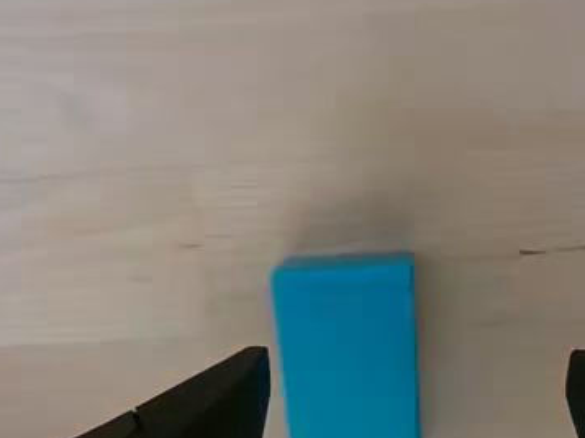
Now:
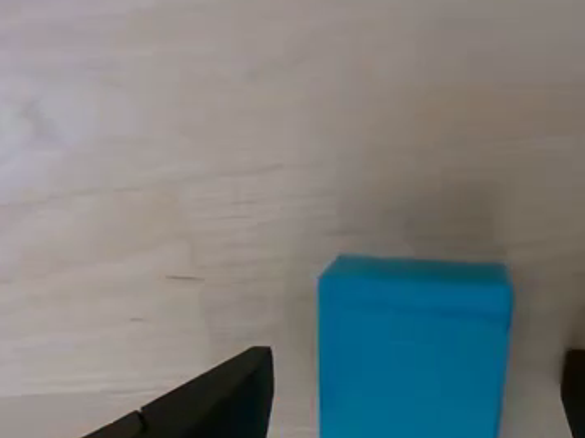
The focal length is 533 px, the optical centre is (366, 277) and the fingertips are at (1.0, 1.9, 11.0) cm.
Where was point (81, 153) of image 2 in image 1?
[106, 139]
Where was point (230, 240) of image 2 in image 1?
[227, 216]
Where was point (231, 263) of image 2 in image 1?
[227, 235]
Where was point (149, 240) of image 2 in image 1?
[159, 213]
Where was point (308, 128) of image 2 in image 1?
[294, 132]
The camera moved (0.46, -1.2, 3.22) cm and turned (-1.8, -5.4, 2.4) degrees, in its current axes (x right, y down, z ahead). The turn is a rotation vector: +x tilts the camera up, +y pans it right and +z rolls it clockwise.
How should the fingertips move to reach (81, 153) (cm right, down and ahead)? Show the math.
Same point in image 1: (106, 139)
Lens distortion: small
Corrected for the turn = (106, 139) rotated by (1.8, 5.4, -2.4) degrees = (158, 137)
Disparity in x = 158 − 81 = 77 px
Pixels from centre = 158 − 366 = -208 px
Depth = (focal length × move right − pixels from centre × move ahead) ÷ disparity = (533 × 0.46 − (-208) × 3.22) ÷ 77 = (245.18 − (-669.76)) ÷ 77 = 914.94 ÷ 77 = 11.9 cm
Right of the camera = (x − centre x) × depth ÷ focal length = (81 − 366) × 11.9 ÷ 533 = -6.4 cm
Down from the camera = (y − centre y) × depth ÷ focal length = (153 − 277) × 11.9 ÷ 533 = -2.8 cm
From the fingertips = (right, down, depth) − fingertips = (-6.4, -2.8, 11.9) − (1.0, 1.9, 11.0) = (-7.4, -4.7, 0.9) cm
If I closed now, would that point be between the fingertips? no
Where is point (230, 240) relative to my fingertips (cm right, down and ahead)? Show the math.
Same point in image 1: (227, 216)
Lens distortion: small
Corrected for the turn = (227, 216) rotated by (1.8, 5.4, -2.4) degrees = (276, 205)
Disparity in x = 276 − 230 = 46 px
Pixels from centre = 276 − 366 = -90 px
Depth = (focal length × move right − pixels from centre × move ahead) ÷ disparity = (533 × 0.46 − (-90) × 3.22) ÷ 46 = (245.18 − (-289.8)) ÷ 46 = 534.98 ÷ 46 = 11.6 cm
Right of the camera = (x − centre x) × depth ÷ focal length = (230 − 366) × 11.6 ÷ 533 = -3.0 cm
Down from the camera = (y − centre y) × depth ÷ focal length = (240 − 277) × 11.6 ÷ 533 = -0.8 cm
From the fingertips = (right, down, depth) − fingertips = (-3.0, -0.8, 11.6) − (1.0, 1.9, 11.0) = (-4.0, -2.7, 0.6) cm
If I closed now, would that point be between the fingertips? no
